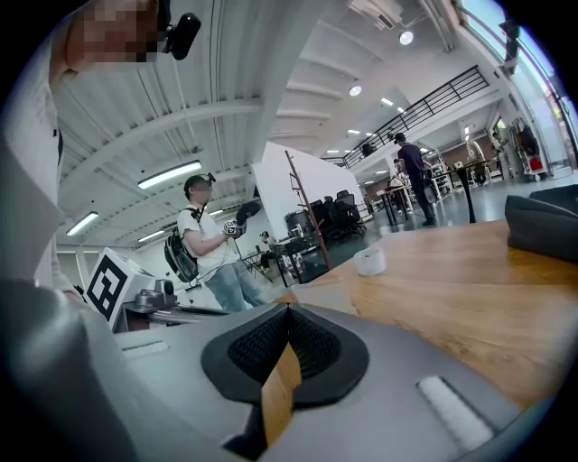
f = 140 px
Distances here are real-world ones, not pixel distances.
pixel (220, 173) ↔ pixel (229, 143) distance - 97 centimeters.
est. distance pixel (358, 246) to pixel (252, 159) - 268 centimeters.
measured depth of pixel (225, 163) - 261 centimeters.
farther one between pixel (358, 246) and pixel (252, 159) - Pixel (252, 159).
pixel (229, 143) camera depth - 208 centimeters.
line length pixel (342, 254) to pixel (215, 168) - 310 centimeters.
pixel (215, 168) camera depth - 261 centimeters.
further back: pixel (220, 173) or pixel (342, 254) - Pixel (220, 173).
